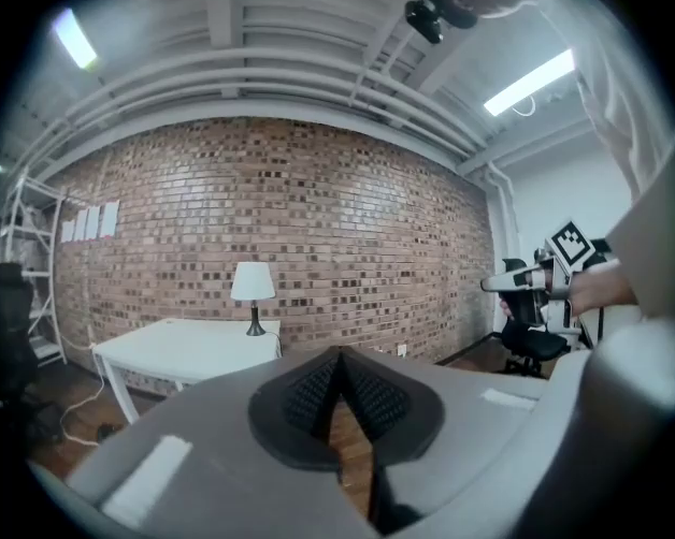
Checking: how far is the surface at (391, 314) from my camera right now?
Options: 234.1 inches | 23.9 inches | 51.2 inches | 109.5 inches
51.2 inches
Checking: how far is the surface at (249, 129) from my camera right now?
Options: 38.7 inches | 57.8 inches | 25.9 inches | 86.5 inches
38.7 inches
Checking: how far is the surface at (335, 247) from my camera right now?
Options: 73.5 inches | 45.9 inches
45.9 inches
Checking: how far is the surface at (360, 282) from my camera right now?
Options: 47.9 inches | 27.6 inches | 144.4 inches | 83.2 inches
47.9 inches
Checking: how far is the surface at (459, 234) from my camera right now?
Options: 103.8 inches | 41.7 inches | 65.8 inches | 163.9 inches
65.8 inches
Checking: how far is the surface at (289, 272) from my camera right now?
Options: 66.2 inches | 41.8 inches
41.8 inches
